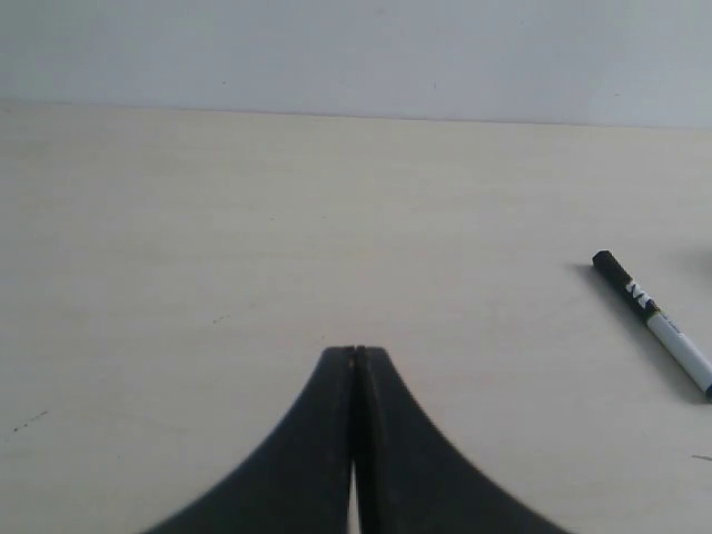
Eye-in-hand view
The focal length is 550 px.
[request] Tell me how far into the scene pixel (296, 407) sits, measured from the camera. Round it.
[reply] Somewhere near 4 inches.
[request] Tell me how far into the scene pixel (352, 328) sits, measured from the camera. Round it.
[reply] Somewhere near 15 inches.
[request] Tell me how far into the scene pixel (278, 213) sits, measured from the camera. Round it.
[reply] Somewhere near 19 inches.
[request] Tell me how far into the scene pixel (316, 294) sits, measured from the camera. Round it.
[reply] Somewhere near 16 inches.
